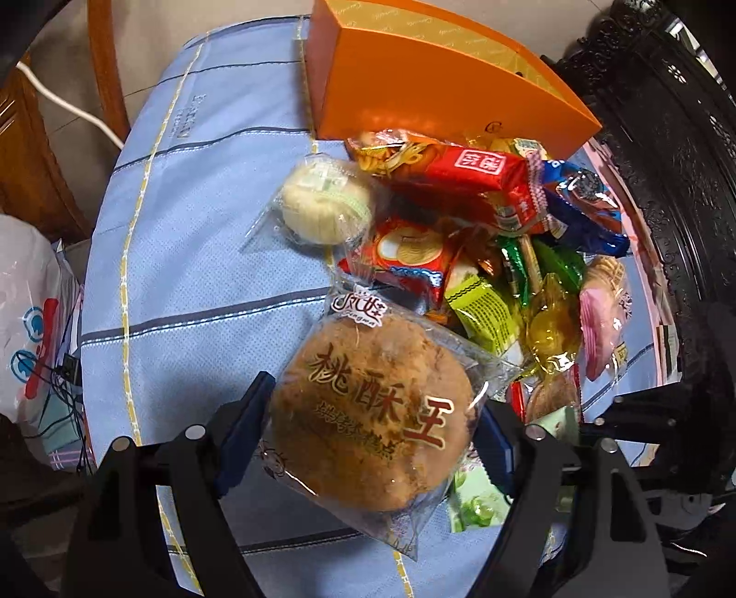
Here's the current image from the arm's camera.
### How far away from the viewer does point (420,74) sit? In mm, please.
161

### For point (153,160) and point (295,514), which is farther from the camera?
point (153,160)

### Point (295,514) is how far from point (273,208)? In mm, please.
206

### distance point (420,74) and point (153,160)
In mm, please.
237

